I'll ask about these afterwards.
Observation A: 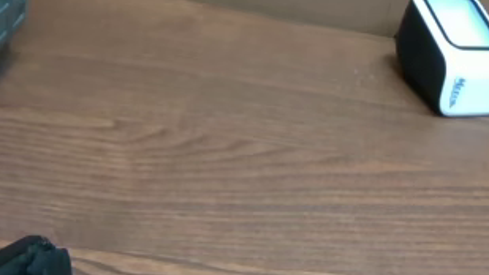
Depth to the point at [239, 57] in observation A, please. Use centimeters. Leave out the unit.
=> 51.5
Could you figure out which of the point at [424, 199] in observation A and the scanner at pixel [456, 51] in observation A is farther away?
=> scanner at pixel [456, 51] in observation A
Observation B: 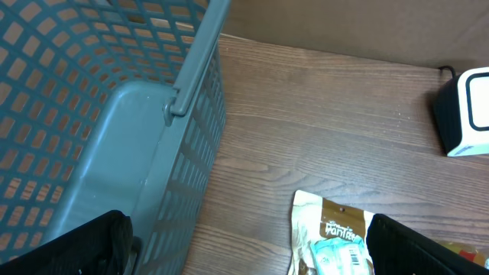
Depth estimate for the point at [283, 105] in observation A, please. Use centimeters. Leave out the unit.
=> 45.7
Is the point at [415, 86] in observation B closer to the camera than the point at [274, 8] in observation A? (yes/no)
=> Yes
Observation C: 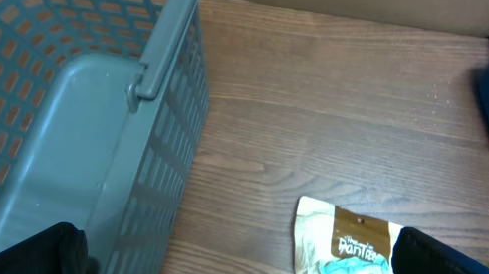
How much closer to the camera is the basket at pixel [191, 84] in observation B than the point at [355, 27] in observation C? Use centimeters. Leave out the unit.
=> 32.1
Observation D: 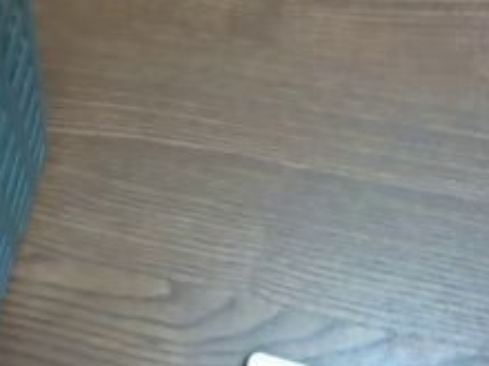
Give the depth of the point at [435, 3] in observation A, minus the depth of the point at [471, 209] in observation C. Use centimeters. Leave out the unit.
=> 9.0
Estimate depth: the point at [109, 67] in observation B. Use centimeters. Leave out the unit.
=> 42.7
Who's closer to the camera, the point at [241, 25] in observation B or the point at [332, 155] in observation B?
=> point at [332, 155] in observation B
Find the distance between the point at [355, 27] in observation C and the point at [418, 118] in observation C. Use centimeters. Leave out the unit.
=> 16.5
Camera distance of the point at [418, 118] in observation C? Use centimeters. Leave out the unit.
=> 44.3
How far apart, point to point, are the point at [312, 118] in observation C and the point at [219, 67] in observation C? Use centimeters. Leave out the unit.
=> 15.8
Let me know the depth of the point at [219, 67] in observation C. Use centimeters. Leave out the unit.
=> 48.7
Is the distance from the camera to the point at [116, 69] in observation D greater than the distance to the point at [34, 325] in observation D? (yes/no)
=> Yes
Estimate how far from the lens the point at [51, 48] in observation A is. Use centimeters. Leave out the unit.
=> 47.4
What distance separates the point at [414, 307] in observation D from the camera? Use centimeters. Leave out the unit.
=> 44.3
